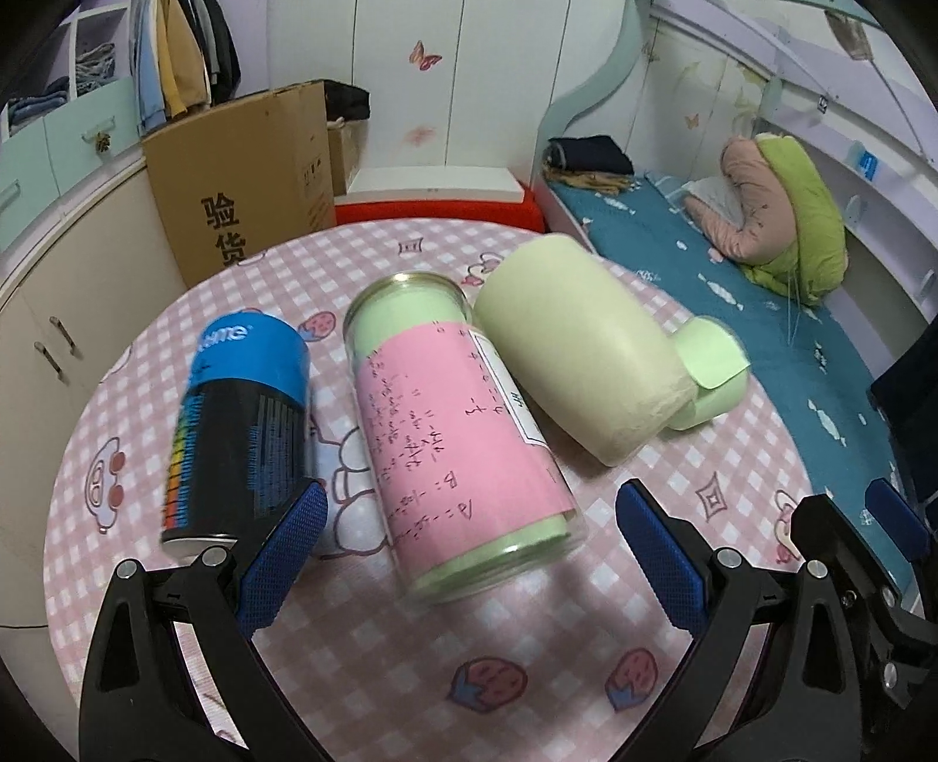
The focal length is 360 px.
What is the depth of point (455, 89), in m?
1.078
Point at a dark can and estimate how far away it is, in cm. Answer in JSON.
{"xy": [239, 440], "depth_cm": 11.0}
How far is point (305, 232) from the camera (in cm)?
80.8
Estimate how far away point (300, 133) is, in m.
0.654
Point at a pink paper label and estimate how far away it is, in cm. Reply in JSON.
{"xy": [464, 464], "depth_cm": 10.6}
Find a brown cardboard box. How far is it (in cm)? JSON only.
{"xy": [239, 176], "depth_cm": 62.8}
